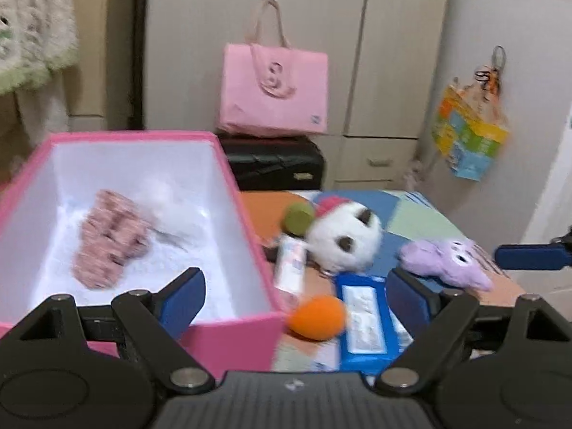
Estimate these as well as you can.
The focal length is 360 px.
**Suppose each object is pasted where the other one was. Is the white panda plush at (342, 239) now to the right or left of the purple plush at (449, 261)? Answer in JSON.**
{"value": "right"}

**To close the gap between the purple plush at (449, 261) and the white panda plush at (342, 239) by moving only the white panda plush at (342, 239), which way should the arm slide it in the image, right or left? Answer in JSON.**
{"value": "right"}

